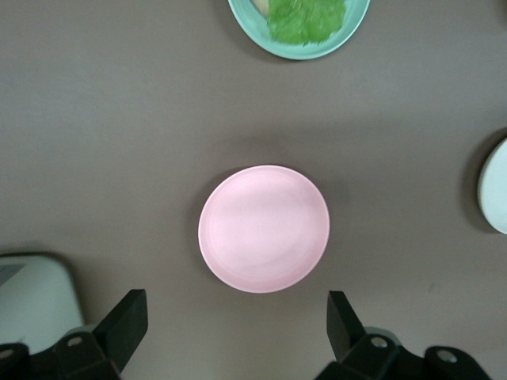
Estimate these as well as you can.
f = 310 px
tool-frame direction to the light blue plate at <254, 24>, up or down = up
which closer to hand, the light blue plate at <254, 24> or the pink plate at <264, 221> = the pink plate
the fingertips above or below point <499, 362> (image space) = above
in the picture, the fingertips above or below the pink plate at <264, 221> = below
